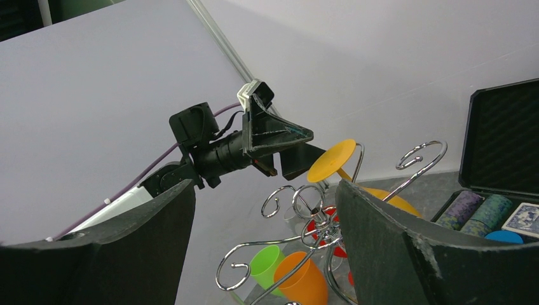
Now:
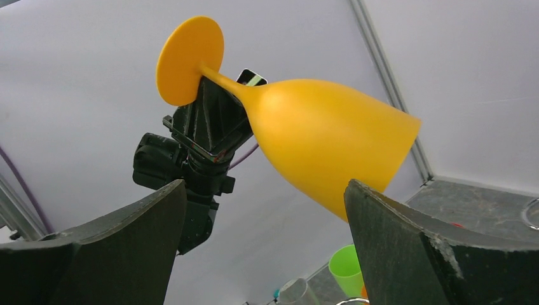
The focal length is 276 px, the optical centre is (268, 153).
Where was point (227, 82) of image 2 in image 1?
moved
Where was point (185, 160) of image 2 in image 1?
moved
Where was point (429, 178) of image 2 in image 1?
[326, 187]
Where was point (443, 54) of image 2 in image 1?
[304, 88]
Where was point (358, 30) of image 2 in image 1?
[240, 78]
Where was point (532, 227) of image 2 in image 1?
hidden
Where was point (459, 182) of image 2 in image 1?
hidden
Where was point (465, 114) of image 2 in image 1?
[332, 129]
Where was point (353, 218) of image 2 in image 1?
on the gripper
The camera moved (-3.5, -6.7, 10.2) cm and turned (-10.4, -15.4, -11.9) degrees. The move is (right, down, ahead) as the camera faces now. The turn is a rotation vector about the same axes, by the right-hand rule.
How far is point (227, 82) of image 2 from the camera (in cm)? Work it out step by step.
In image 1: it moved, so can't triangulate
Depth by eye ≈ 20.9 cm
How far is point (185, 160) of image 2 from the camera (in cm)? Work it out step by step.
In image 1: it moved, so can't triangulate
Depth by eye ≈ 35.3 cm
